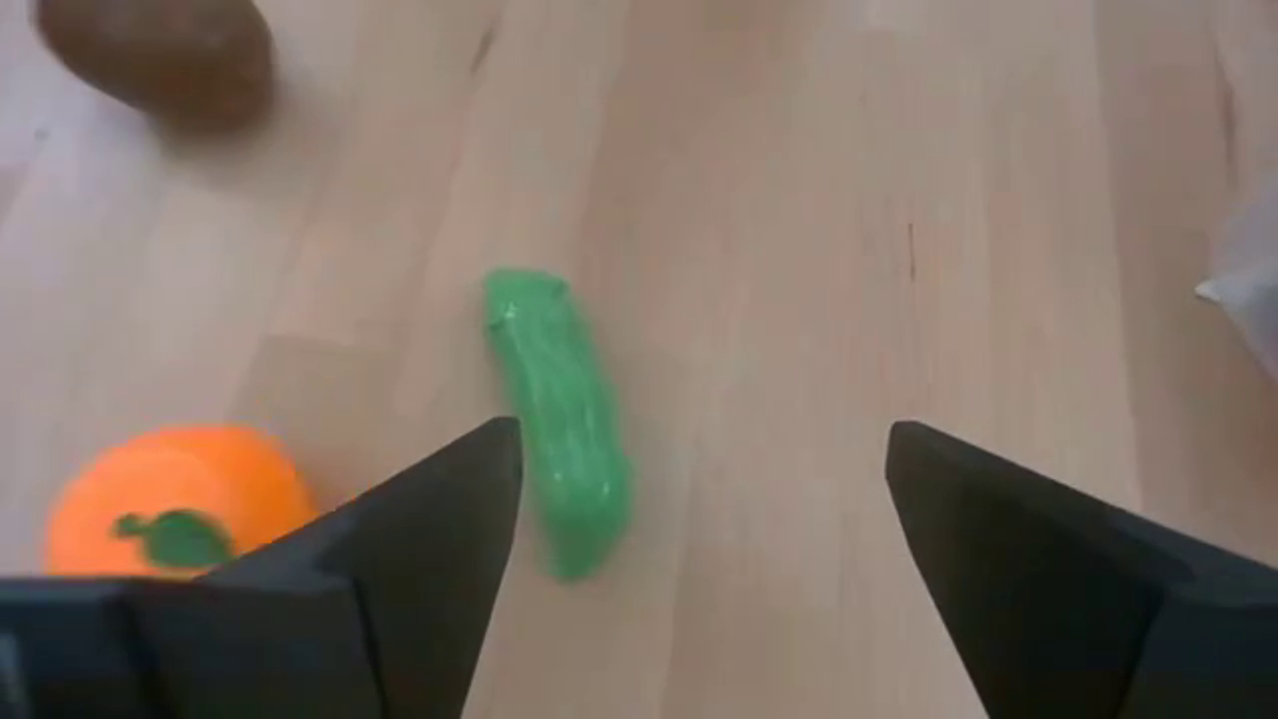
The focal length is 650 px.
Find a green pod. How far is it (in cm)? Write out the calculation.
Position in the image: (562, 392)
Endpoints: (526, 270), (604, 560)
Size in pixels = √((604 - 526)² + (560 - 270)²) = 300 px
True size ≈ 8.6 cm
Depth = focal length · true size / size in pixels = 650 · 8.6 / 300 = 18.6 cm
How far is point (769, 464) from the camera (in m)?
0.201
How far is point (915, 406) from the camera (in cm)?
20.9
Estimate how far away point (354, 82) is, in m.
0.238
